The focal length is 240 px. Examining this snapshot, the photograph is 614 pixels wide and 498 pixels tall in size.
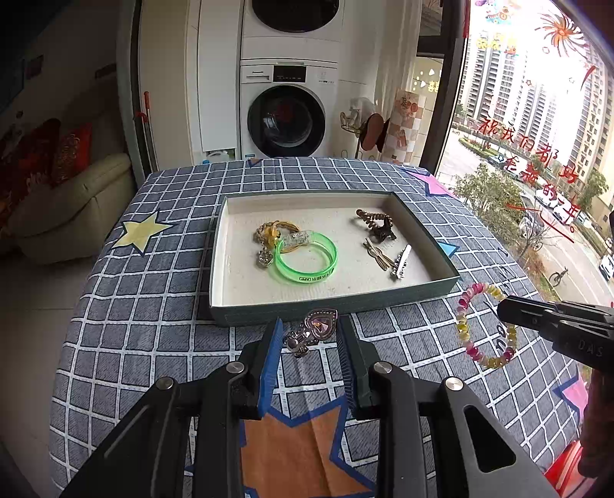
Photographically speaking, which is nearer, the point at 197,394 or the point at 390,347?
the point at 197,394

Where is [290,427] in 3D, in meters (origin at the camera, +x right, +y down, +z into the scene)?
(-0.016, 0.138, 0.162)

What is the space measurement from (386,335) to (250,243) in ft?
0.685

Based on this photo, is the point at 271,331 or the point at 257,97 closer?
the point at 271,331

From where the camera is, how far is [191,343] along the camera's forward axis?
0.207 m

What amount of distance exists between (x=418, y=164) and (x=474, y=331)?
132.0 centimetres

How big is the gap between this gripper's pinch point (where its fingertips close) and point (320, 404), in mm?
102

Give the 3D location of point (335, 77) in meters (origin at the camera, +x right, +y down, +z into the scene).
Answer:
(0.159, -1.148, 1.141)

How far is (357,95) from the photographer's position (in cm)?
127.4

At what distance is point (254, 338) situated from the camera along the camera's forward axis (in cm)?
22.0

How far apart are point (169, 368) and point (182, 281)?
0.113m

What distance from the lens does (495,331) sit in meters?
0.236

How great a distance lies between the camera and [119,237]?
0.307 m

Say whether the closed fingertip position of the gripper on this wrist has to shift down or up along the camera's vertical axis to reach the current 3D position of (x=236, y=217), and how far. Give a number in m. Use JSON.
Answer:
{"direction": "up", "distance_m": 0.105}

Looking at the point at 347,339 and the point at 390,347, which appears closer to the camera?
the point at 347,339

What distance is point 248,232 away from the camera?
332 mm

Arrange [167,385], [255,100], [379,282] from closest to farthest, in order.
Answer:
[167,385] → [379,282] → [255,100]

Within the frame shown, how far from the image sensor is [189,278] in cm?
26.6

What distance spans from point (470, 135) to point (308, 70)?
3.312 feet

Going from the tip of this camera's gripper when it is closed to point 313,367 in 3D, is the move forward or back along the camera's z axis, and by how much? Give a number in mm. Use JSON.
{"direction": "forward", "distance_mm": 74}

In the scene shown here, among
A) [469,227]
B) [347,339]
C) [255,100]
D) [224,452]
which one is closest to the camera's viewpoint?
[224,452]

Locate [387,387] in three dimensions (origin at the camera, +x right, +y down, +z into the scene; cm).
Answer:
(2.6, 4.1, 6.7)

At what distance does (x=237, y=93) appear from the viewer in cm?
111.6

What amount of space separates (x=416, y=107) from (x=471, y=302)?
42.84 inches

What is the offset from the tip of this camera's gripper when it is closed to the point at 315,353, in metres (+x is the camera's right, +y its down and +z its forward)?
(0.006, 0.052, 0.083)

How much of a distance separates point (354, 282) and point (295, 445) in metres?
0.191

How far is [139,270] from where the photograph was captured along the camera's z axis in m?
0.266
